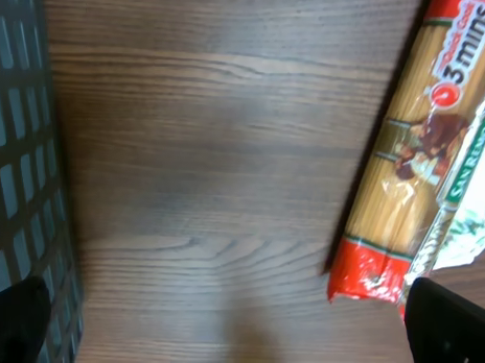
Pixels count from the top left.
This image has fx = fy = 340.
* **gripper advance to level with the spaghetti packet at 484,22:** 18cm
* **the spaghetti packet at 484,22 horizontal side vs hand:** Right
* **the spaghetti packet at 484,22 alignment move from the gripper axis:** Right: 18cm, up: 7cm
